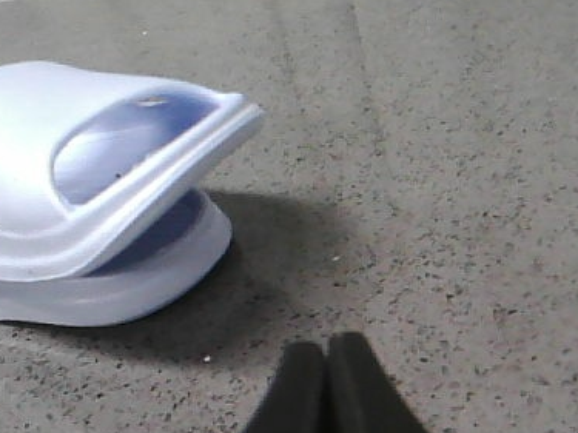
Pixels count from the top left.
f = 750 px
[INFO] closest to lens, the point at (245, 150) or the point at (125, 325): the point at (125, 325)
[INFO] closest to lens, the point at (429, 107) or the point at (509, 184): the point at (509, 184)
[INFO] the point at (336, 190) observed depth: 0.343 metres
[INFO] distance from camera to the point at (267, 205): 0.348 metres
